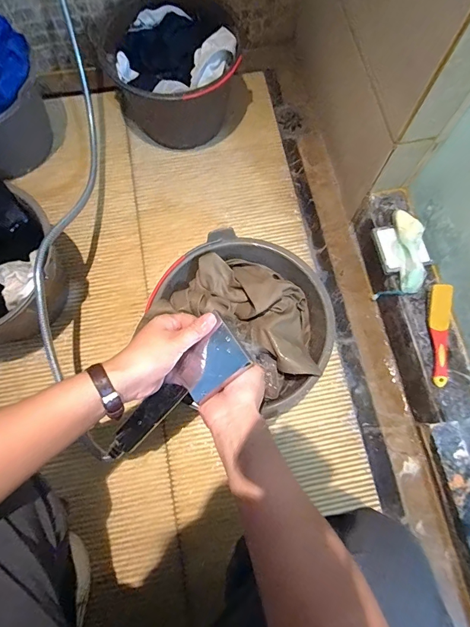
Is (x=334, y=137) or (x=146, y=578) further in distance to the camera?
(x=334, y=137)

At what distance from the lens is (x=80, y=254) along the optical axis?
0.758 metres

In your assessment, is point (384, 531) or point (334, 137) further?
point (334, 137)

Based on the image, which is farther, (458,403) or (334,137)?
(334,137)

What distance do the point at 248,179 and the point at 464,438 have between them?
63.9 centimetres

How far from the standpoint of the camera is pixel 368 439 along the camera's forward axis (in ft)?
2.265

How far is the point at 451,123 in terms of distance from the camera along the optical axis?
0.548 meters

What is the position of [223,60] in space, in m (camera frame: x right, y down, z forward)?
(-0.021, -0.461, 0.690)

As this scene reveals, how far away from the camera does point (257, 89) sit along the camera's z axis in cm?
85.8

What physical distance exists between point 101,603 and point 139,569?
0.226 feet

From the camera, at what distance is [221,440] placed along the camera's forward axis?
0.383 m

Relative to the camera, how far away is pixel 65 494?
620 millimetres

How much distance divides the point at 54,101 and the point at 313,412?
865 millimetres

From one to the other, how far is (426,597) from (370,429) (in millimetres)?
378

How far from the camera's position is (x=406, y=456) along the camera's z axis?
66.8 centimetres

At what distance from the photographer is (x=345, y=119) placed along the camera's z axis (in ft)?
2.385

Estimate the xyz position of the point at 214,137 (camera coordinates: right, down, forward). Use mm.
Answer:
(-46, -392, 841)

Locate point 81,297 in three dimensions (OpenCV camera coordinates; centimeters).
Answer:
(-30.3, -3.1, 74.3)

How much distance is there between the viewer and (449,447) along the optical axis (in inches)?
24.87

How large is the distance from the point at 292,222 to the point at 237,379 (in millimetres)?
467

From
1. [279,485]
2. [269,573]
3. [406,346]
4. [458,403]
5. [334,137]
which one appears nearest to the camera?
[269,573]

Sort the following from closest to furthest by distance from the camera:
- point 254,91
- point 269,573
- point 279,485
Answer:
point 269,573 < point 279,485 < point 254,91

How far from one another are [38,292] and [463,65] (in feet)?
2.072
